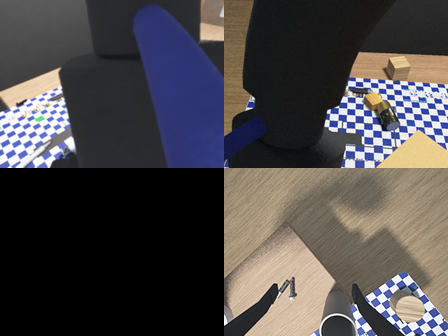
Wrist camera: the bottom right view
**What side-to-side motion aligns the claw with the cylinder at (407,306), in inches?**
7.6 to the right

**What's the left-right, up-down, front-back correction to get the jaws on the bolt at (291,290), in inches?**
3.0 to the left, 4.4 down and 5.3 forward

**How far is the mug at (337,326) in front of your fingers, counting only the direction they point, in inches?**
2.7

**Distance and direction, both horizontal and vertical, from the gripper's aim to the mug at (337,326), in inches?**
1.6 to the right and 6.1 down

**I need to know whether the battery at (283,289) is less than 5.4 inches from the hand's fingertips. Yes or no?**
No

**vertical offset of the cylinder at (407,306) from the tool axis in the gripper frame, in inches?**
4.3 down

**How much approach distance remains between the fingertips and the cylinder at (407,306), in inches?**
3.1

